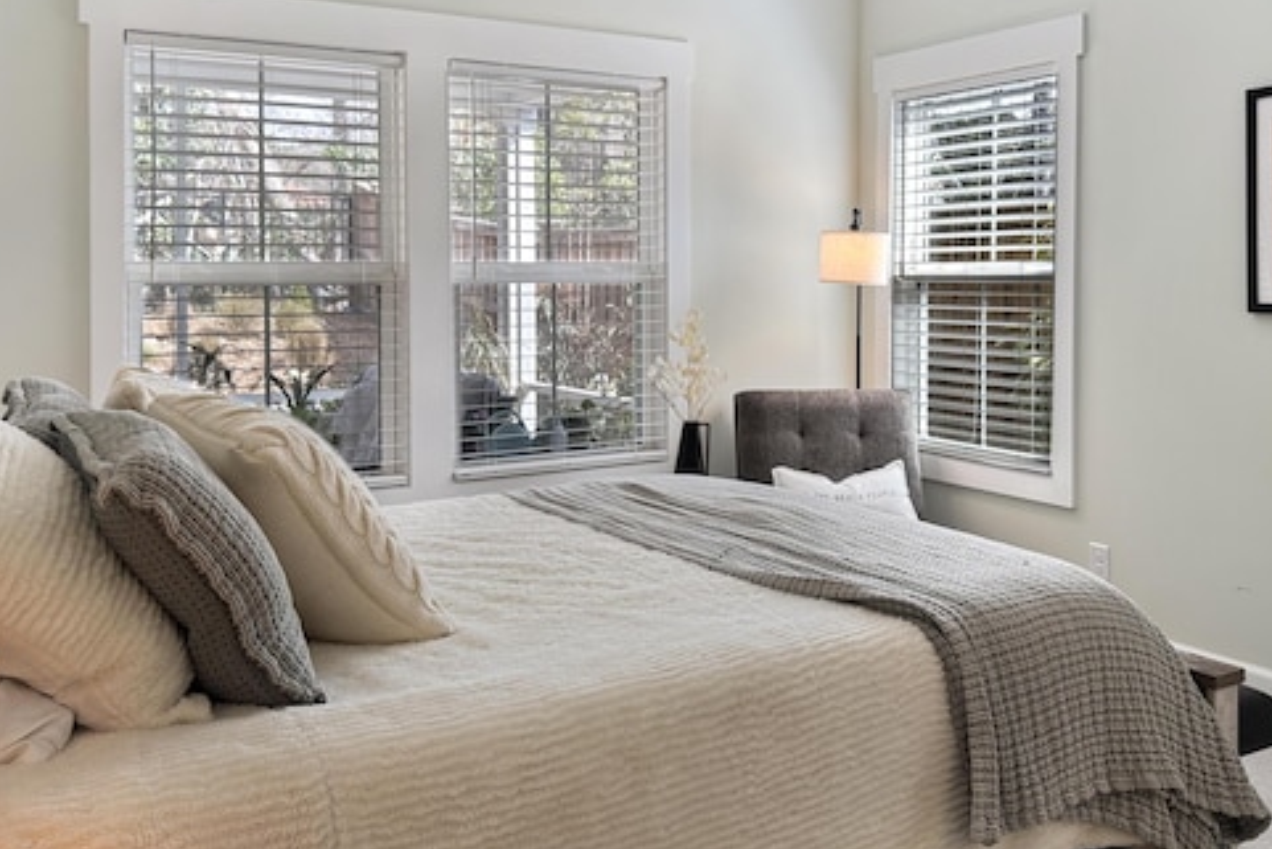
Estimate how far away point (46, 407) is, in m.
2.086
